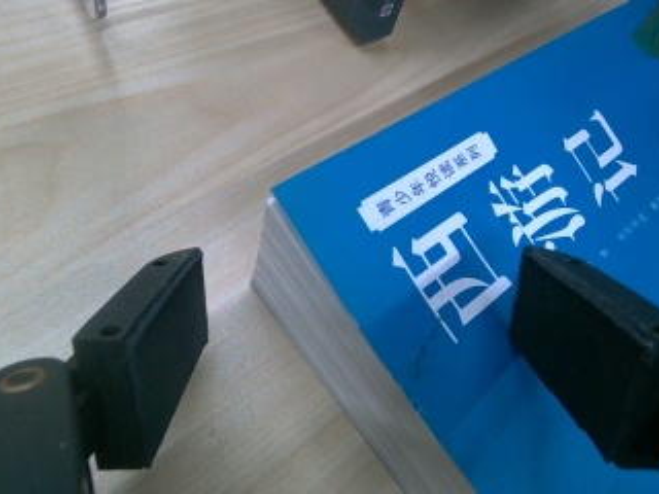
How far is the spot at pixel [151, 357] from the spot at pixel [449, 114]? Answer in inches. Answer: 3.8 inches
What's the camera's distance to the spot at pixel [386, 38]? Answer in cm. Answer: 18.5 centimeters
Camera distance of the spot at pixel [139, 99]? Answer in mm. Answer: 143 millimeters
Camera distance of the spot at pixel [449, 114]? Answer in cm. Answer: 12.1 centimeters
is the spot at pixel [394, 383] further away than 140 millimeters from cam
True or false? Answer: false
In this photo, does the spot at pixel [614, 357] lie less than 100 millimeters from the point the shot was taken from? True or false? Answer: true
